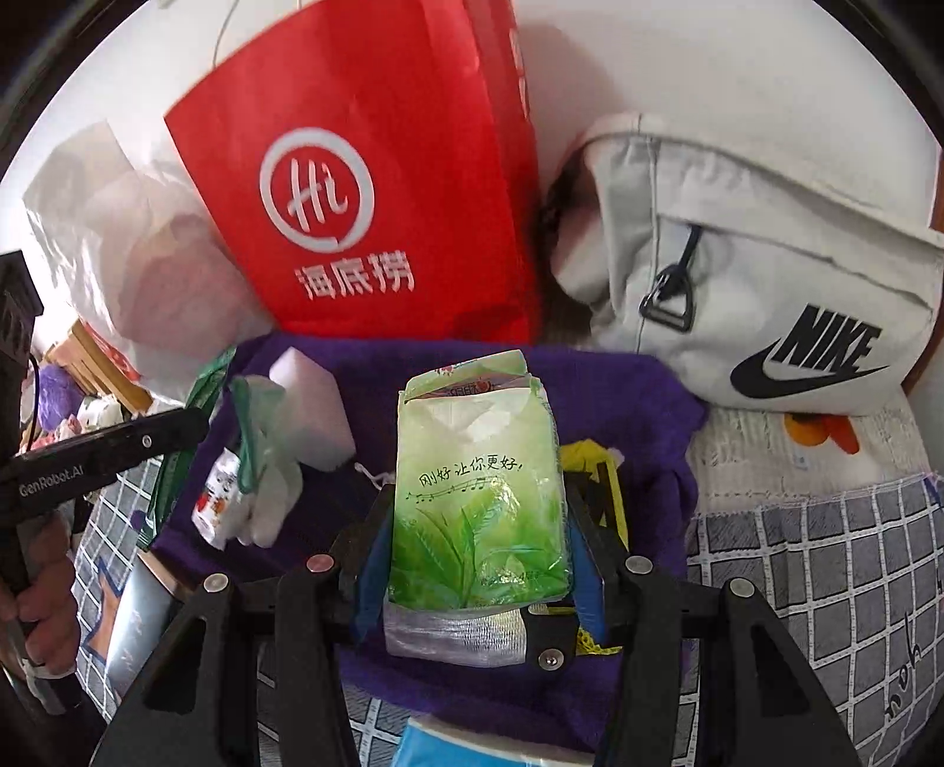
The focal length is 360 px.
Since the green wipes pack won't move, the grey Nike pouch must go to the left in the image to meet it.
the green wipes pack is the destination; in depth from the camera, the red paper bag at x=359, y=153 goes closer
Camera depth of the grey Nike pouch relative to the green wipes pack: farther.
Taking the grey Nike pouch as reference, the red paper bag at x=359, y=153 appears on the left side in the photo.
